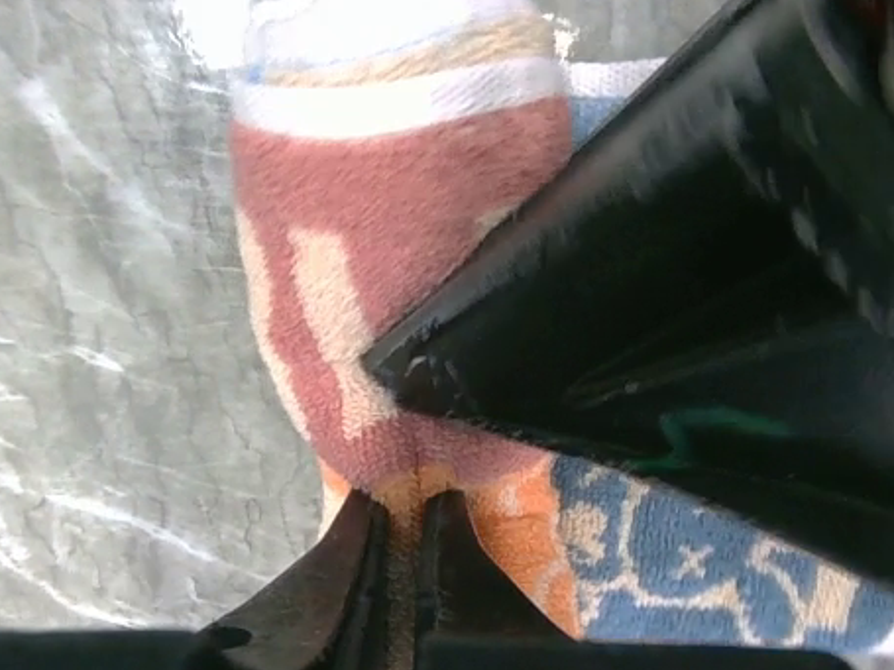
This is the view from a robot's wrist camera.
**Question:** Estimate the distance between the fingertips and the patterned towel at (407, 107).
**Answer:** 7.3 centimetres.

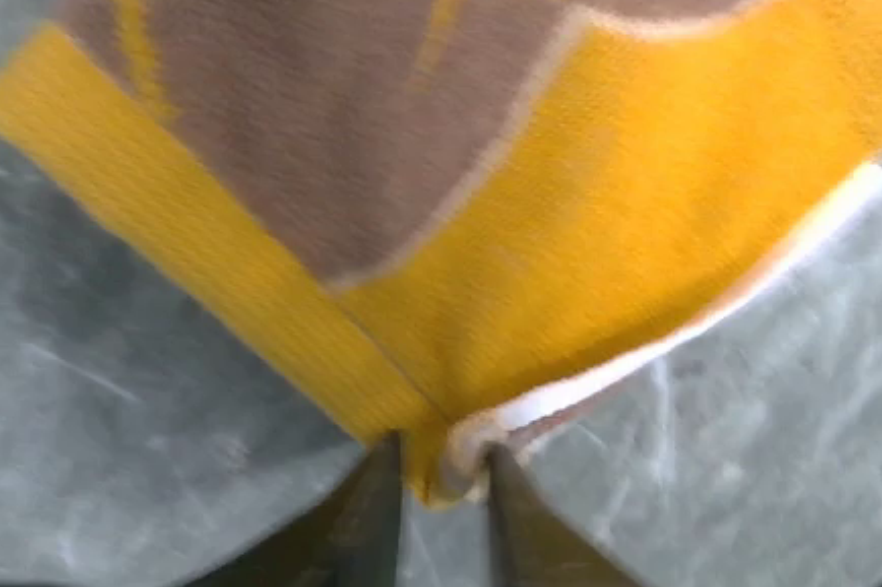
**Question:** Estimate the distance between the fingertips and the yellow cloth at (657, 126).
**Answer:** 7.3 centimetres.

